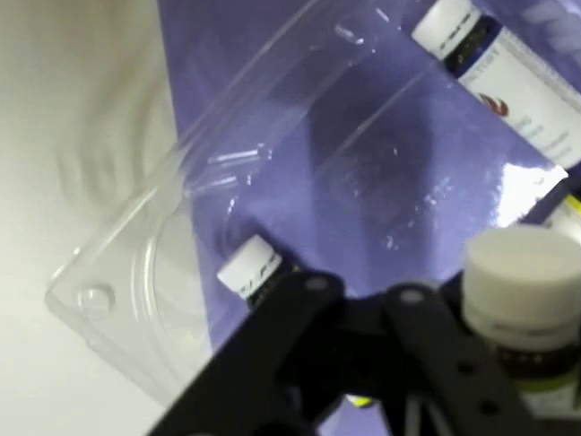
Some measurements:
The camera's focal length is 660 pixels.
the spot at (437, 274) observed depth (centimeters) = 26
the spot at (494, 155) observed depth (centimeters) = 24
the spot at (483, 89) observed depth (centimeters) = 21
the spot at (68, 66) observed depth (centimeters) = 26
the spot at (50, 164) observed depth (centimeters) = 27
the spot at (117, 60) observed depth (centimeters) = 25
